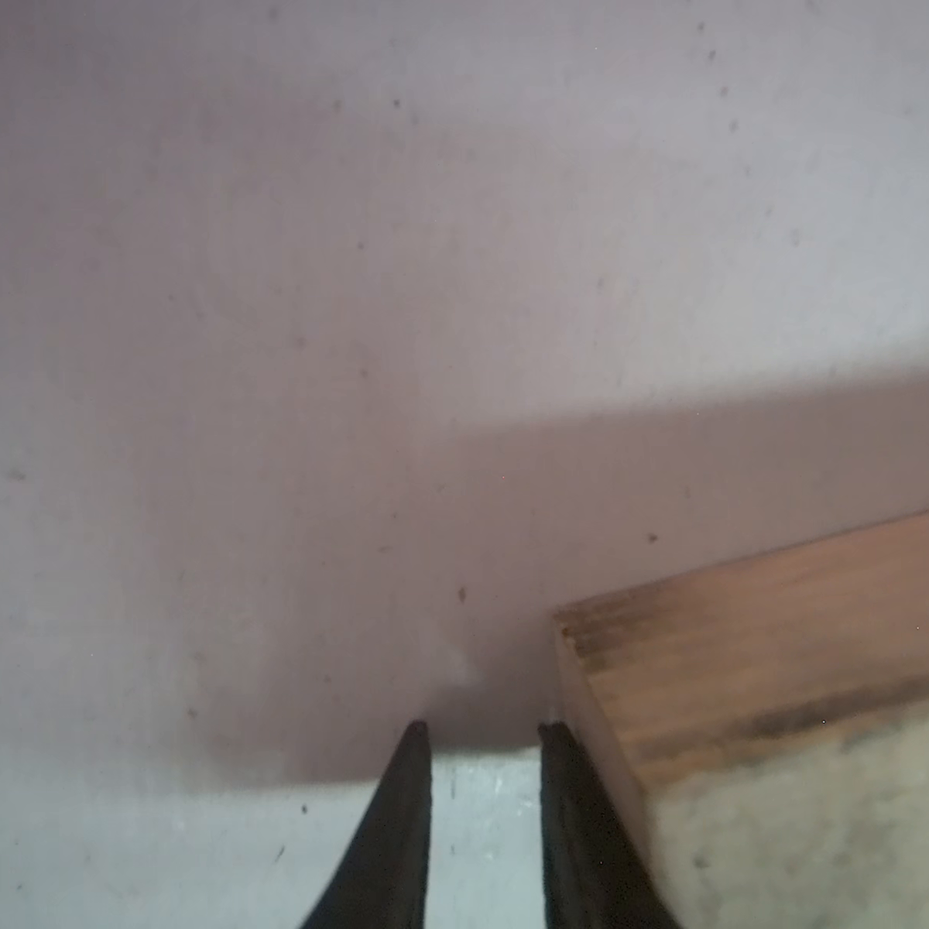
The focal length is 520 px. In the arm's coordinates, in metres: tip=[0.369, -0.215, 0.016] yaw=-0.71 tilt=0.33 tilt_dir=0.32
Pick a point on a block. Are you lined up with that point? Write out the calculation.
Block: pixel (916, 679)
Spot straight below the gripper: (478, 732)
Offset right in the image ≈ 0.051 m
Offset up in the image ≈ 0.028 m
Image right, in the arm's axes = (cos(yaw), sin(yaw)) = (cos(-0.71), sin(-0.71)) = (0.758, -0.652)
Image up, in the arm's axes = (-sin(yaw), cos(yaw)) = (0.652, 0.758)
Move = offset right · image right + offset up · image up = 0.051 · (0.758, -0.652) + 0.028 · (0.652, 0.758) = (0.057, -0.012) m
Target = tip + move = (0.369, -0.215) + (0.057, -0.012) = (0.426, -0.227) m
Length of the move = √(0.057² + (-0.012)²) = 0.058 m
Lined up (within 0.02 m)? 0.058 ≥ 0.02, so no
